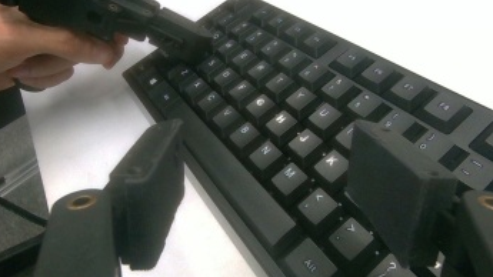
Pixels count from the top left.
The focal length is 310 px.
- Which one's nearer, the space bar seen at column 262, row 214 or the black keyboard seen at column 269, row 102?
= space bar
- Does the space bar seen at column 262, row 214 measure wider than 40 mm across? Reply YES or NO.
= NO
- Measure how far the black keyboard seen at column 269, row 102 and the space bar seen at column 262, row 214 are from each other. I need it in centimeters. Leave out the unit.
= 7
